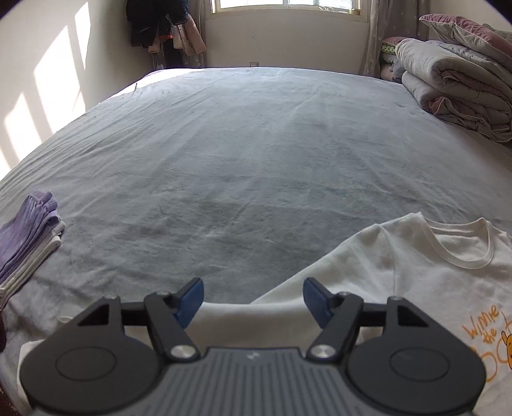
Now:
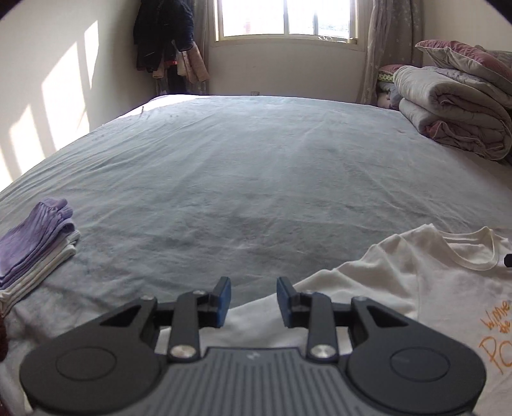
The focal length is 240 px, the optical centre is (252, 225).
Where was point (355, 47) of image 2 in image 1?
[357, 18]
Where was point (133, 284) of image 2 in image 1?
[107, 275]
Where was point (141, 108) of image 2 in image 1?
[135, 85]
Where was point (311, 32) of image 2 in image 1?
[311, 3]
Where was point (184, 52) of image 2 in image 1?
[180, 25]
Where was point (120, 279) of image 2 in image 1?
[96, 270]
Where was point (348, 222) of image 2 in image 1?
[325, 207]
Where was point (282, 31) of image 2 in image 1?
[280, 2]
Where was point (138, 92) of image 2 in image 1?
[134, 69]
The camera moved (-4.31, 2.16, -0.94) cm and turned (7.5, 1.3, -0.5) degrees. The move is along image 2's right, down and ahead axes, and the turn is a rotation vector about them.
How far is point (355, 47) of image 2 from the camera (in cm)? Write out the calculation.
In image 1: (357, 18)
Lens distortion: too large to triangulate
Depth ≈ 164.6 cm
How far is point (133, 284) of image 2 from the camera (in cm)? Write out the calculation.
In image 1: (107, 275)
Lens distortion: too large to triangulate
Depth ≈ 23.2 cm
